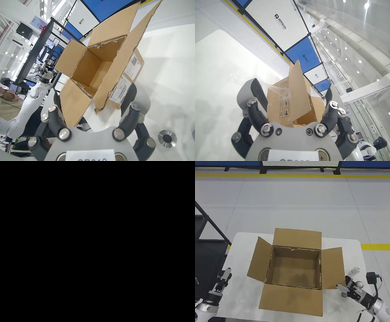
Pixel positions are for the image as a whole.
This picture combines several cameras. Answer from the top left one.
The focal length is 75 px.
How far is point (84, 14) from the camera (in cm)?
248.8
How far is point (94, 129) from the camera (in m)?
0.369
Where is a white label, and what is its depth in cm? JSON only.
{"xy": [89, 154], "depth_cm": 5.3}
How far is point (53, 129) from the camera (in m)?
0.069
